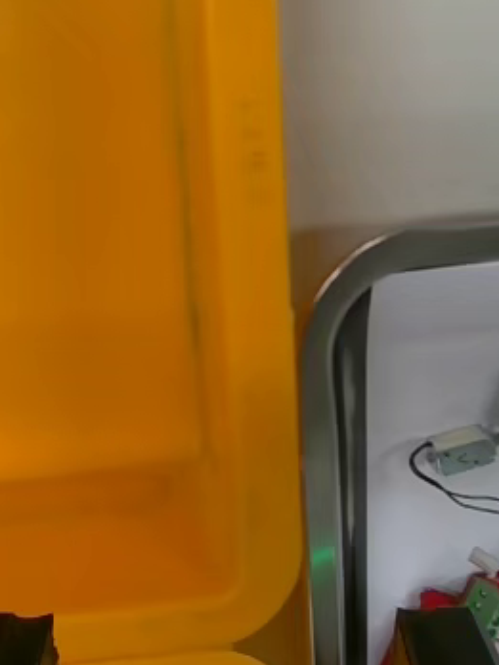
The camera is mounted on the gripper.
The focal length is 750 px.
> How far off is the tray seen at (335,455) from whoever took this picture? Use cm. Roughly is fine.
It's about 24cm away.
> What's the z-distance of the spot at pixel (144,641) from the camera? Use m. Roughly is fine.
I'd estimate 0.20m.
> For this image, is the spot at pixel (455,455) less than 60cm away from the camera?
Yes
